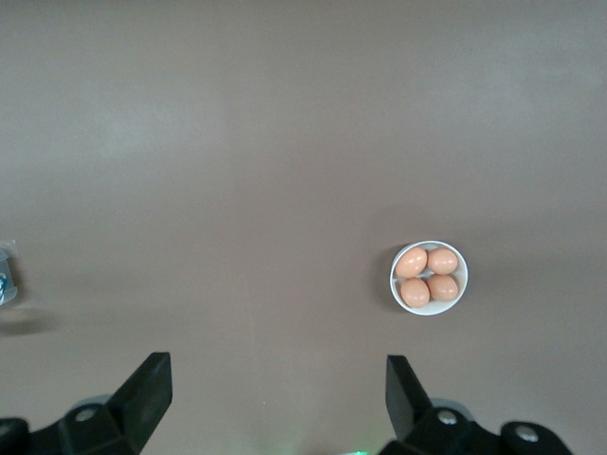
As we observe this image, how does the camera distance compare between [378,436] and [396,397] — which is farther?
[378,436]

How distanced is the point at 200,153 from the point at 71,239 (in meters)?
0.263

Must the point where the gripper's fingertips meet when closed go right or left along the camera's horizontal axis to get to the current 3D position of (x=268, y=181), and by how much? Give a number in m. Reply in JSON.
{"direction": "left", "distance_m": 0.047}

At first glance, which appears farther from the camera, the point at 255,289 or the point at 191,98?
the point at 255,289

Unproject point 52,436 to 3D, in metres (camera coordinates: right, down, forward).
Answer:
(-0.070, 0.058, 0.101)

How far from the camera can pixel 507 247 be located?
594mm

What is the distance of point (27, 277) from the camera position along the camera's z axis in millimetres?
616

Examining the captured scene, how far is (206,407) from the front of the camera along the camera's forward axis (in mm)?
657

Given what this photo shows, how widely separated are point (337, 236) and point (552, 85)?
395 millimetres

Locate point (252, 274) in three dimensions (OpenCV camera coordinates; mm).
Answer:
(-88, 75, 609)

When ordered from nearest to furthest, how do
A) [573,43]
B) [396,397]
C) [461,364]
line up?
[396,397] → [573,43] → [461,364]

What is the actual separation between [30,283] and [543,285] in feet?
2.834

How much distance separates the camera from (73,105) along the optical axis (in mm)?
561

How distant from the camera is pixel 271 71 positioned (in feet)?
1.796

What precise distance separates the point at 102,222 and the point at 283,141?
0.323m

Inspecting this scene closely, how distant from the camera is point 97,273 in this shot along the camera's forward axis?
0.612m

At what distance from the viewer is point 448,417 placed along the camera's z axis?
10.2 cm

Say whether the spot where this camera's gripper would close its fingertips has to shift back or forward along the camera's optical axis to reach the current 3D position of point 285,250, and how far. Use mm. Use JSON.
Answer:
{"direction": "forward", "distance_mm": 436}

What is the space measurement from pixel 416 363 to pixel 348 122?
42.3 centimetres

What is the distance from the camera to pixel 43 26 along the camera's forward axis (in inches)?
21.30

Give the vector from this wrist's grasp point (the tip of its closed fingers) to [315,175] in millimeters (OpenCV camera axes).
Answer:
(26, -143, 412)

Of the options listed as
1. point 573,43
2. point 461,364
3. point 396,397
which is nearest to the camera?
point 396,397

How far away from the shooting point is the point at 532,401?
2.118ft

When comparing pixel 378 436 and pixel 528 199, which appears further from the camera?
pixel 378 436

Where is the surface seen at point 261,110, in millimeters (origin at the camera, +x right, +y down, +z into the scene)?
(-68, -181, 559)

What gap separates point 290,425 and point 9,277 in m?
0.544

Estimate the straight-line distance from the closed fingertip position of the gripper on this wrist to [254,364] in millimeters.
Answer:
514
